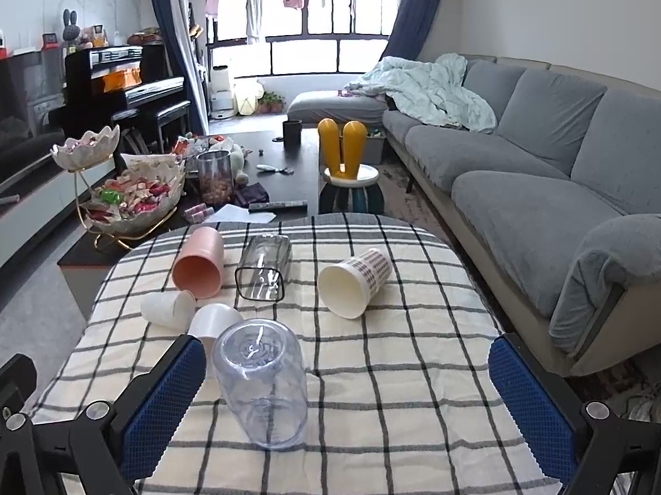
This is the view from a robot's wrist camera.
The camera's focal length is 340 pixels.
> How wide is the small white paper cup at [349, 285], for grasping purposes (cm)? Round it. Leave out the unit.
6
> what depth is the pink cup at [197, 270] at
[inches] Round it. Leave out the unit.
18
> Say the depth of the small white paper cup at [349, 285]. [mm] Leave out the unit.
411
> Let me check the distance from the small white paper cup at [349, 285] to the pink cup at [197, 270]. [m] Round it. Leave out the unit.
0.22
